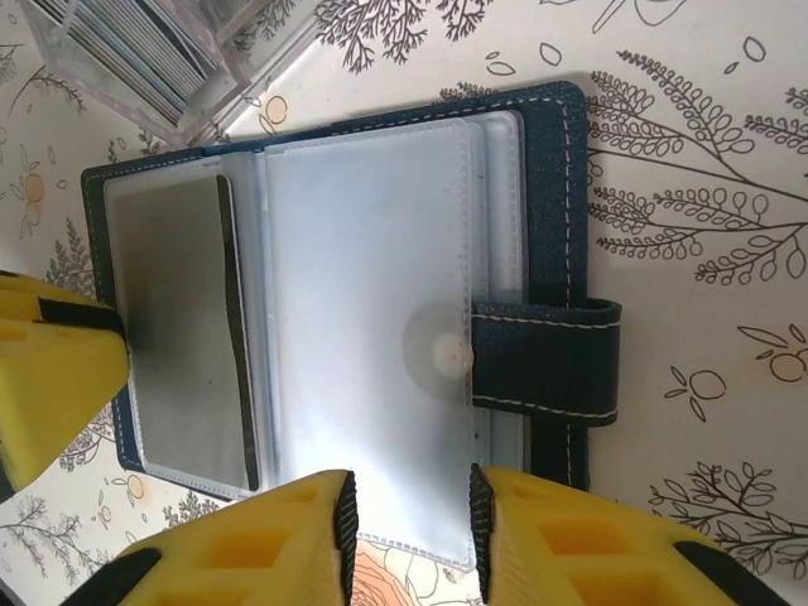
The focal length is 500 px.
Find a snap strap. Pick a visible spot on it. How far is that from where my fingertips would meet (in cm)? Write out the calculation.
Where the fingertips would meet: pixel (414, 490), depth ≈ 9.3 cm
Snap strap: pixel (548, 360), depth ≈ 9.0 cm
Ahead = object depth - fingertip depth = 9.0 - 9.3 = -0.3 cm
Right of the fingertips ≈ 2.5 cm
Down from the fingertips ≈ -2.5 cm
Straight-line distance = √(ahead² + right² + down²) = √((-0.3)² + 2.5² + (-2.5)²) = 3.5 cm
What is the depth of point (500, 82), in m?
0.104
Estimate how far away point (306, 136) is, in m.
0.122
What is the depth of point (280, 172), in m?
0.120
